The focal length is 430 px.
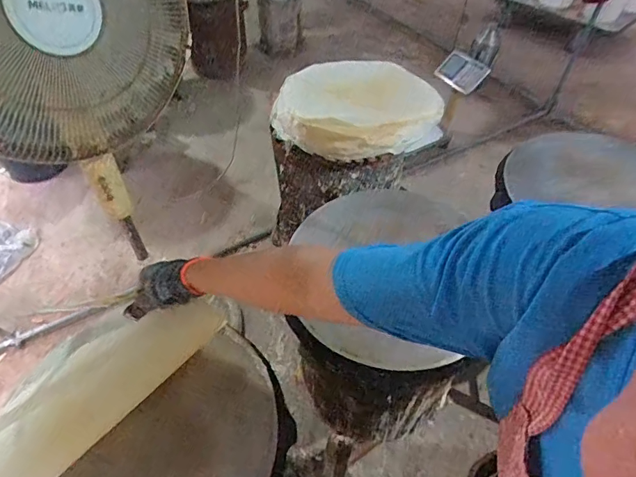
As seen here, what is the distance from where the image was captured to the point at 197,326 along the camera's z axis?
2.375 feet

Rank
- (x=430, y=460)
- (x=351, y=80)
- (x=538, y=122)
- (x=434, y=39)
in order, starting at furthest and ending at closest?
(x=434, y=39) > (x=538, y=122) > (x=430, y=460) > (x=351, y=80)

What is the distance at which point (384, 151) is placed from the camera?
3.215 feet

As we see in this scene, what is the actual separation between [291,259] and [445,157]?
166.7 centimetres

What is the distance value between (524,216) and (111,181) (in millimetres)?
966

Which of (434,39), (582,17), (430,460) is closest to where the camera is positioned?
(430,460)

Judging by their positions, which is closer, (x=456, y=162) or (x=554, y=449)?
(x=554, y=449)

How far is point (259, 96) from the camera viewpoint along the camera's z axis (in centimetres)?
240.3

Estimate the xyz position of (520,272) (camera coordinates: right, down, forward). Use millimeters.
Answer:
(126, 21, 269)

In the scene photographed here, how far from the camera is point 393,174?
43.92 inches

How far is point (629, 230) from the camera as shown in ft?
0.79

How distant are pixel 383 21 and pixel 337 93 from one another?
164.0cm

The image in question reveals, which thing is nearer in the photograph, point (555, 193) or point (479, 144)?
point (555, 193)

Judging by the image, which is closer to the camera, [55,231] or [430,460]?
[430,460]

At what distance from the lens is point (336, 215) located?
849mm

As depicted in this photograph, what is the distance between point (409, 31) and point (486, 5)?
405 millimetres

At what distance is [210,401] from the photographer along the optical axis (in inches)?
24.10

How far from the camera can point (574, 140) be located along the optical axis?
0.92m

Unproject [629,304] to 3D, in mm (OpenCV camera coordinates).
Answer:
(161, 34, 224)

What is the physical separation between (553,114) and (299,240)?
191.1 cm

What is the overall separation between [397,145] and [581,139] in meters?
0.39

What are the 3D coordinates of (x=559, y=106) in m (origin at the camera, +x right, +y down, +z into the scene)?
(1.189, -0.650, 2.132)

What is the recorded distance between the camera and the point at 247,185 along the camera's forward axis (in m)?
1.96
